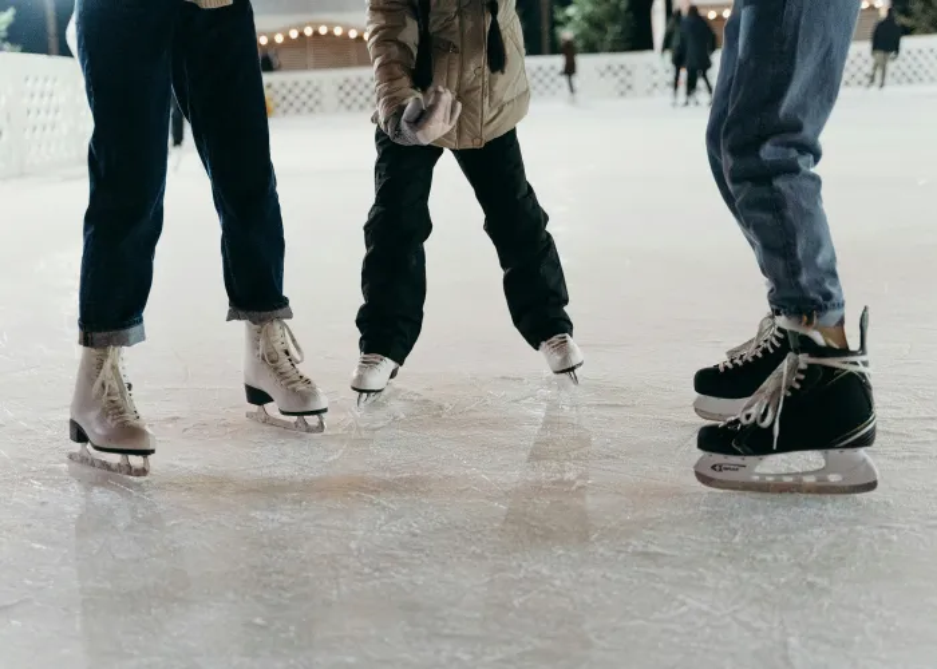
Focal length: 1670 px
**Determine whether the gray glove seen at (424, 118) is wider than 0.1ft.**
yes

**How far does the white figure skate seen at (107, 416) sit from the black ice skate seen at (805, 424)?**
about 3.9ft

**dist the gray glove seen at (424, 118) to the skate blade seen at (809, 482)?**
about 3.2ft

